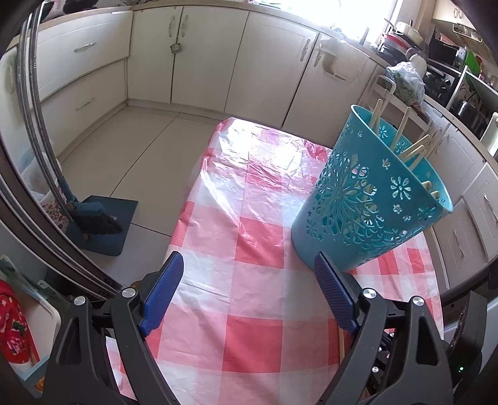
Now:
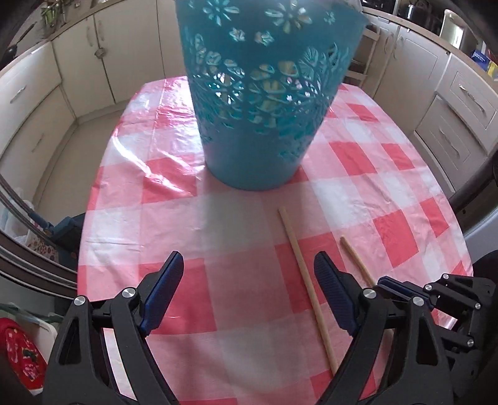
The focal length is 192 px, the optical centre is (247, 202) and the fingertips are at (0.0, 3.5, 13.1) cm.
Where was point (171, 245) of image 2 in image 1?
[259, 305]
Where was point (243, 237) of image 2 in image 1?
[310, 310]
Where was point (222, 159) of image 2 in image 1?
[316, 250]
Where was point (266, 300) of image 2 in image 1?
[315, 355]
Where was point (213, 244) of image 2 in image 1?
[289, 311]
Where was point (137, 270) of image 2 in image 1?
[225, 320]
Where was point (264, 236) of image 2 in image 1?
[323, 312]
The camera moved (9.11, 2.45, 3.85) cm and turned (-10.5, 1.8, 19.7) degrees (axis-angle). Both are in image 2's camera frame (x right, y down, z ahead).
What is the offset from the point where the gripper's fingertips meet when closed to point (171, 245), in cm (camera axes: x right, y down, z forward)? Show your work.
Match in image 1: (259, 305)
Lens distortion: too large to triangulate
Estimated depth: about 13.7 cm
Right of the camera: about -5.8 cm
Down from the camera: about 3.3 cm
From the fingertips = (right, down, depth) - fingertips = (-5.8, 3.3, 13.7) - (0.0, 3.5, 13.1) = (-5.8, -0.2, 0.6) cm
Would the fingertips close on that exact spot? no
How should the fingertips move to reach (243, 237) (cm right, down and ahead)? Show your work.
Match in image 1: (310, 310)
Lens distortion: too large to triangulate
Estimated depth: about 14.7 cm
Right of the camera = (x - centre x) * depth / focal length = (243 - 247) * 14.7 / 192 = -0.3 cm
Down from the camera = (y - centre y) * depth / focal length = (237 - 202) * 14.7 / 192 = 2.7 cm
From the fingertips = (right, down, depth) - fingertips = (-0.3, 2.7, 14.7) - (0.0, 3.5, 13.1) = (-0.3, -0.8, 1.6) cm
Would the fingertips close on that exact spot? no
